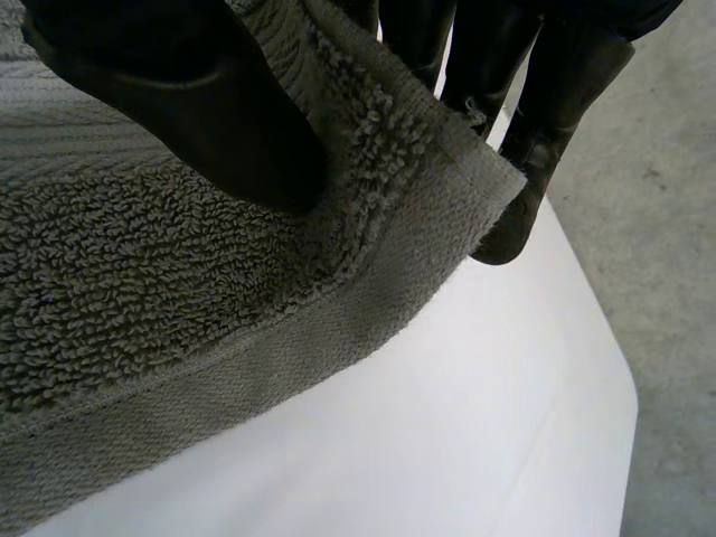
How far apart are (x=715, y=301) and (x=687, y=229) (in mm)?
83

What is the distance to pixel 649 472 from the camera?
553mm

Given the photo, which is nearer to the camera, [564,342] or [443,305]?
[443,305]

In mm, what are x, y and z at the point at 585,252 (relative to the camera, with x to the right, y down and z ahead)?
(278, -15, 526)

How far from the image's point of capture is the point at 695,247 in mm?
463

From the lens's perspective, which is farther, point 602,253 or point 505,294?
point 602,253

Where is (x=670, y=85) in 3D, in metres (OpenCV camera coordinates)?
(0.318, -0.180, 0.438)

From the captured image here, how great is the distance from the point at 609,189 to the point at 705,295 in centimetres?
15.1

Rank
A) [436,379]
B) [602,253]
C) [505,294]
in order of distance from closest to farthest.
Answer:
[436,379] → [505,294] → [602,253]

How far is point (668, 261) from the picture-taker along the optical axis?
480mm

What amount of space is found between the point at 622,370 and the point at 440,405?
37.1 centimetres

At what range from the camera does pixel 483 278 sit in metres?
0.34

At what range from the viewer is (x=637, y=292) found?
0.51 meters

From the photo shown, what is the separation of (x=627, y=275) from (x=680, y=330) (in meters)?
0.08

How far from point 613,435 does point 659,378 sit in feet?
0.49

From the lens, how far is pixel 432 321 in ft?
0.89

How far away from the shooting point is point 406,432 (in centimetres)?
22.4

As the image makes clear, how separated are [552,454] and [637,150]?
0.34 metres

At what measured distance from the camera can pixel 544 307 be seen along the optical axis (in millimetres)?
409

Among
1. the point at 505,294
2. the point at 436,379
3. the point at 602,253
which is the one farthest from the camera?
the point at 602,253

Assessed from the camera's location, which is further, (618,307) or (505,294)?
(618,307)

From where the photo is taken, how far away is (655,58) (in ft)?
1.44

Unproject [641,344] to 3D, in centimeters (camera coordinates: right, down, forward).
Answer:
(34.1, 9.4, 51.8)
